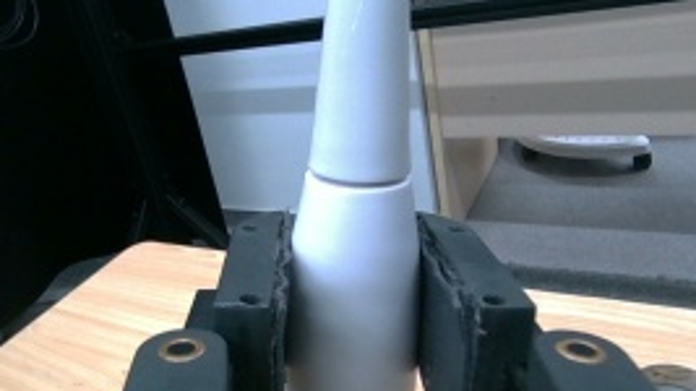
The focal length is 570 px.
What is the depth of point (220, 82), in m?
1.622
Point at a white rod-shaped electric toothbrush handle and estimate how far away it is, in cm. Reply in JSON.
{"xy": [353, 241], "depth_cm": 8.7}
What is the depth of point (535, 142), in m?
1.786
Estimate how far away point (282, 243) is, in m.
0.095
